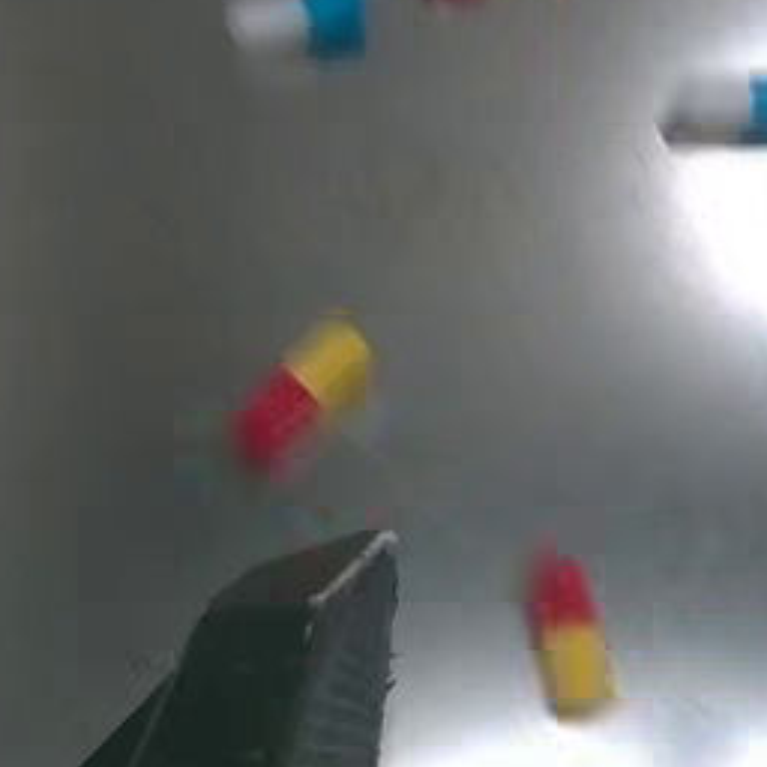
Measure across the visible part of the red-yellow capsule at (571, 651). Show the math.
Actual size ≈ 2.1 cm
Opposite edges: (553, 551), (583, 716)
Size in the image = √((583 − 553)² + (716 − 551)²) = 168 px
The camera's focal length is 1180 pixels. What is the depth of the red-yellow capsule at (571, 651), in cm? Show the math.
Depth = focal length × actual size ÷ size in the image = 1180 × 2.1 ÷ 168 = 14.8 cm
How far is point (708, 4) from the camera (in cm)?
19.8
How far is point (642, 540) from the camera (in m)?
0.152
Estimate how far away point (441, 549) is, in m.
0.148
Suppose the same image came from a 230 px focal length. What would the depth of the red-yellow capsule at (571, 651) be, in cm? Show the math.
Depth = focal length × actual size ÷ size in the image = 230 × 2.1 ÷ 168 = 2.9 cm
